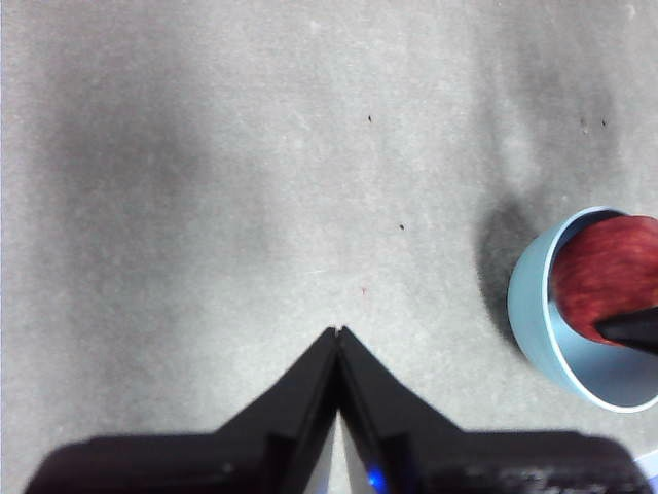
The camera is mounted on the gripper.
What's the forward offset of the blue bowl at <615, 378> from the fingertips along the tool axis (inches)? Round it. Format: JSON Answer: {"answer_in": 5}
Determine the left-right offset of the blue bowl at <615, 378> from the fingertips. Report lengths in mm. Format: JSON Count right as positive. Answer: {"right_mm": 171}
